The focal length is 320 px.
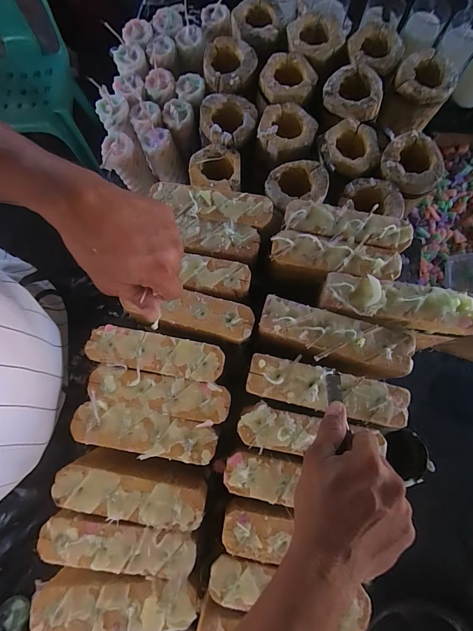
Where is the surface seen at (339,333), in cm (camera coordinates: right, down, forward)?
(12.4, 2.2, 38.7)

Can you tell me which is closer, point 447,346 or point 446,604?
point 447,346

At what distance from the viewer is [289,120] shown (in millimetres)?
521

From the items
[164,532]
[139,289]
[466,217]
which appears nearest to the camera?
[139,289]

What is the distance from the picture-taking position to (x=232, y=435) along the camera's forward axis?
0.46 m

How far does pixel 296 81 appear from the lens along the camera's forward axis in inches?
21.03

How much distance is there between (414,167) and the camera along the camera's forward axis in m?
0.51

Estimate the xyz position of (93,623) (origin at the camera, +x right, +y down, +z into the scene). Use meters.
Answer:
(-0.144, 0.311, 0.326)

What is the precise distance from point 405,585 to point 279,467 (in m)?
1.31

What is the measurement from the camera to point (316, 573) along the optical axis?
0.817ft

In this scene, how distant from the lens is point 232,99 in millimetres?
528

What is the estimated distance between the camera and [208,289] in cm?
40.6

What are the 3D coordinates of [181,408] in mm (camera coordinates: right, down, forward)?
(-63, 107, 372)

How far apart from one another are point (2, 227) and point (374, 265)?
0.57m

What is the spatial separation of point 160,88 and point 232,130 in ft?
0.58

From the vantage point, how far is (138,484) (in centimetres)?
35.6

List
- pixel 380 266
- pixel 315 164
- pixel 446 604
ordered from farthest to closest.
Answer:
1. pixel 446 604
2. pixel 315 164
3. pixel 380 266

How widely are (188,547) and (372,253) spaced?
1.319 ft

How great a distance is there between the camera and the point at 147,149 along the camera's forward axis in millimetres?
544

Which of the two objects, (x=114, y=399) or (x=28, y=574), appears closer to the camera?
(x=114, y=399)

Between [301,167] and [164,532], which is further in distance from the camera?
[301,167]

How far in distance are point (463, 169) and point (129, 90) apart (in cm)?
73.3

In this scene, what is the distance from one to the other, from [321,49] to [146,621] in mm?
818
